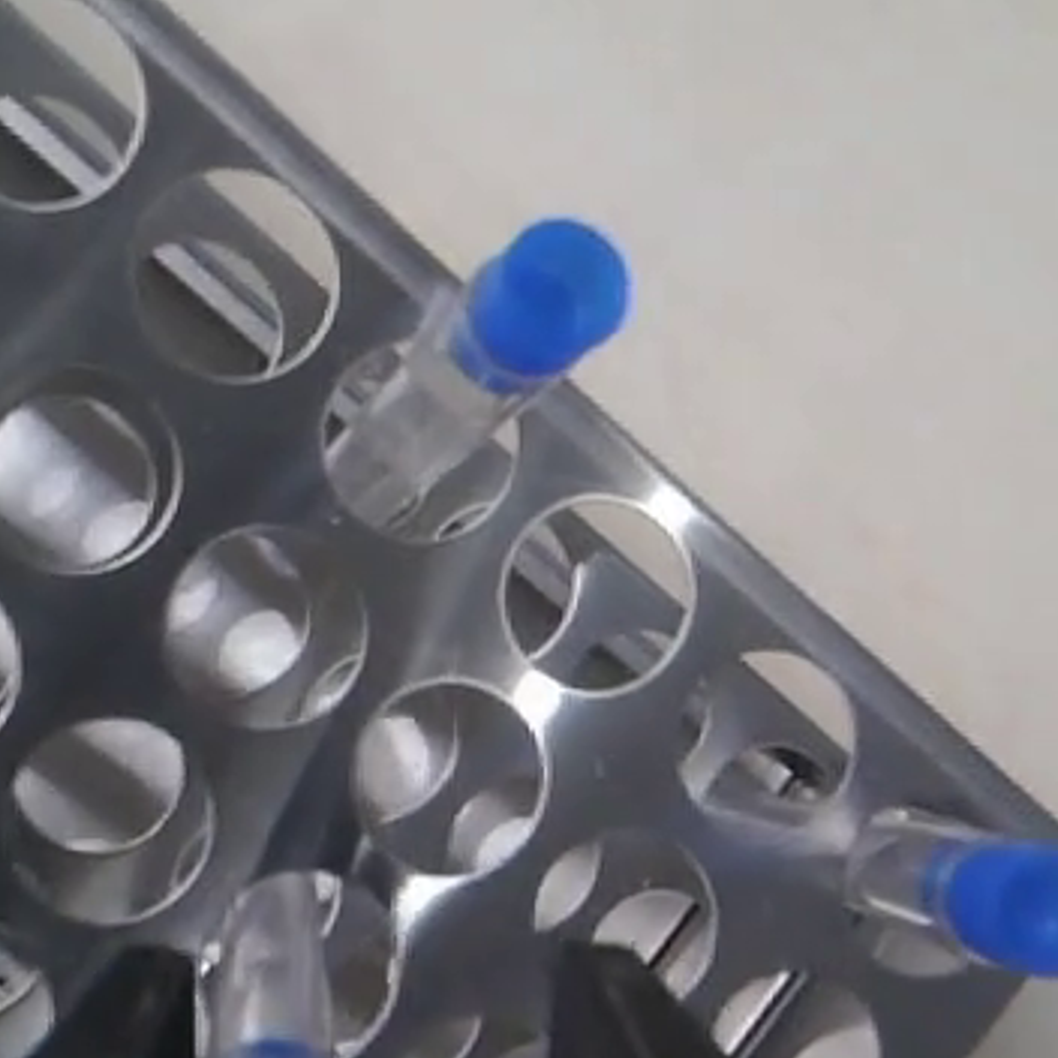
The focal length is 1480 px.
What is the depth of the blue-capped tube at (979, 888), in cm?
14.7
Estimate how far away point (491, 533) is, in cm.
16.3
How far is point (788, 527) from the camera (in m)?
0.27
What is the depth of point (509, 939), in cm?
16.6
